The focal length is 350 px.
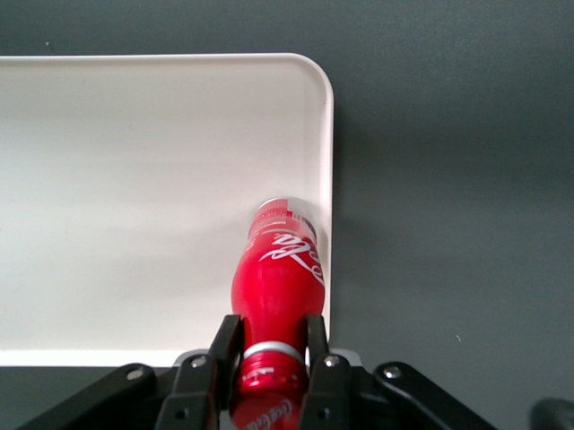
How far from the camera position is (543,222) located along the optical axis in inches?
11.88

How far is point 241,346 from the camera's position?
0.141 meters

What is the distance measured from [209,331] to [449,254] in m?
0.230

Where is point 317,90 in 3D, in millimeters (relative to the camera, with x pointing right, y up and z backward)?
(21, 100, -276)

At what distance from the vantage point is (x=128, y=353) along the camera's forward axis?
1.067 feet

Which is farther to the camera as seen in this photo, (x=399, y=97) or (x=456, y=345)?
(x=456, y=345)

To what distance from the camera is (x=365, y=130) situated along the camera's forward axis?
284 mm

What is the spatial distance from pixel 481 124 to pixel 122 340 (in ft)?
1.221

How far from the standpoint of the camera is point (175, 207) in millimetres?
296

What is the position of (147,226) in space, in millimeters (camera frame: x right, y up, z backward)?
(-125, -9, -299)

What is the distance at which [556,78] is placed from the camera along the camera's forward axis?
0.906 ft

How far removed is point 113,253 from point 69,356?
116 mm

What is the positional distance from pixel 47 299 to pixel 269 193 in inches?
8.93

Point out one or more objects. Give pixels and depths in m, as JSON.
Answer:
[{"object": "coke bottle", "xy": [274, 278], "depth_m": 0.163}, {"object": "cream tray", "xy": [134, 179], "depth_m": 0.290}]

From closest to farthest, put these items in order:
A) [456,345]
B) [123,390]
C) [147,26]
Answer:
[123,390], [147,26], [456,345]

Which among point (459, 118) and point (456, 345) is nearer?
point (459, 118)

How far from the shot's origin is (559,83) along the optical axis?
277mm

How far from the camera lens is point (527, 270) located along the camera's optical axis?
0.311 meters
